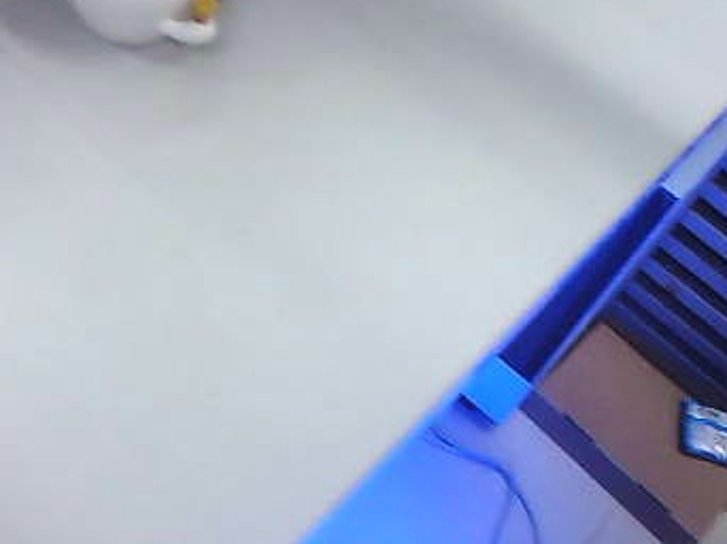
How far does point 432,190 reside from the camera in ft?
1.15

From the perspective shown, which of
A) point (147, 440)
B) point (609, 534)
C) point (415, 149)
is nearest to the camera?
point (147, 440)

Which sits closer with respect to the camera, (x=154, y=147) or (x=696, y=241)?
(x=154, y=147)

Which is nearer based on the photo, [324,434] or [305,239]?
[324,434]

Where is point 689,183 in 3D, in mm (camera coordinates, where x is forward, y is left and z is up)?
(870, -301, 82)

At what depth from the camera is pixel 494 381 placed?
45.34 inches

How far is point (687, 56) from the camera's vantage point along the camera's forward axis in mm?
446

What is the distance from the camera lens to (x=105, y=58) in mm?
346

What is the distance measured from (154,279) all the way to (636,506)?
3.386ft

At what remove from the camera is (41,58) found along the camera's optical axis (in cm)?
33.8

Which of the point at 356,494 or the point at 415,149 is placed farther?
the point at 415,149

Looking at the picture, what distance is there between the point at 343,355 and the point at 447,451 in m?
0.93

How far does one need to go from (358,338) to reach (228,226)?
0.185 ft

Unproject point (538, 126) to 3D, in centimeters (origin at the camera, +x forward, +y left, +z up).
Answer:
(38.6, -7.1, 5.9)

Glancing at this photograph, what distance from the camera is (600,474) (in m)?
1.21

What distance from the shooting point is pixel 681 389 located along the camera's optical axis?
128.4 cm

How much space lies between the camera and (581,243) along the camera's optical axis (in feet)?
1.16

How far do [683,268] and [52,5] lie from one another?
1012 millimetres

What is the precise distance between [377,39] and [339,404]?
0.17 meters

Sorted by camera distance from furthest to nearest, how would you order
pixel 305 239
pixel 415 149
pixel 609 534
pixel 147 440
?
1. pixel 609 534
2. pixel 415 149
3. pixel 305 239
4. pixel 147 440

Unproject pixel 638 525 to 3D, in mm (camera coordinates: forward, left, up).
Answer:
(1200, -349, -323)

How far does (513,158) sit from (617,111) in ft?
0.22

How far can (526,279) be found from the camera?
334mm
